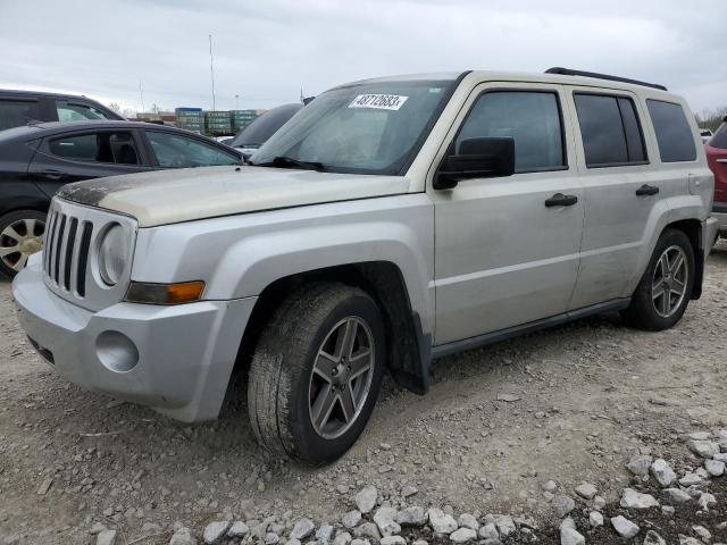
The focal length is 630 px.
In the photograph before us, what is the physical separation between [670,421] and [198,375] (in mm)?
2416

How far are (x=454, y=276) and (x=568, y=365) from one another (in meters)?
1.37

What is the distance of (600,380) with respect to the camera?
12.5 feet

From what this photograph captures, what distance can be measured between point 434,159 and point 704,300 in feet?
12.8

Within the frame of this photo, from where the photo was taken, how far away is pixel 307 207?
2627 mm

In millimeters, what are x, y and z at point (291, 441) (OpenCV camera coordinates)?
(-295, 690, 2596)

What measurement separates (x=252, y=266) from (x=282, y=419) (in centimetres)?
65

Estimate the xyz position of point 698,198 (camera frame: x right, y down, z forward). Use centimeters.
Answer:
(248, -55, 470)

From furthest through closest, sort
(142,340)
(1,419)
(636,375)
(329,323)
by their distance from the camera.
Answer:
(636,375), (1,419), (329,323), (142,340)

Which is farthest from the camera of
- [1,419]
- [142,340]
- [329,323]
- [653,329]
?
[653,329]

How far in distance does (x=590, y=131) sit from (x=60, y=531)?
11.6 ft

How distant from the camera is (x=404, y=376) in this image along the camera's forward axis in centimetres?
310

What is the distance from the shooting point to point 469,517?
8.16 ft

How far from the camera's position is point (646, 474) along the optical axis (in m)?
2.79

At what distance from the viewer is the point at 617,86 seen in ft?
14.0

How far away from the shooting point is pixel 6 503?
257 centimetres

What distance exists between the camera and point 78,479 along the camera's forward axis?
2730 mm

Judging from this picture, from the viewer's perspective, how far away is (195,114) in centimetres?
4022

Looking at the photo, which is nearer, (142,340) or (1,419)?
(142,340)

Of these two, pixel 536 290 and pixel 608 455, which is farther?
pixel 536 290

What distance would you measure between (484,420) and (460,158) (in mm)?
1342

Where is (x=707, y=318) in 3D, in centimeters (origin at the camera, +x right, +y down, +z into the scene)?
(277, 37, 511)

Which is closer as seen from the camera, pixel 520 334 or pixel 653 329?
pixel 520 334
